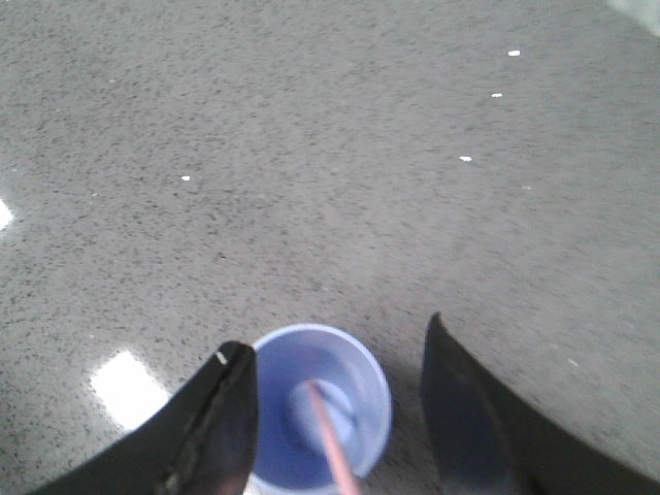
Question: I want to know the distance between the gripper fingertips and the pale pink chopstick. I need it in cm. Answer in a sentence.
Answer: The gap between the jaw tips and the pale pink chopstick is about 13.1 centimetres.

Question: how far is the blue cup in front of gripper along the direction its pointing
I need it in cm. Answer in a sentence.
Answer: Counting only the direction the gripper points, the blue cup is ahead of the jaw tips by 14.4 centimetres.

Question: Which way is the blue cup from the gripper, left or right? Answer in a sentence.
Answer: Aligning the TCP with the blue cup requires a shift to the left.

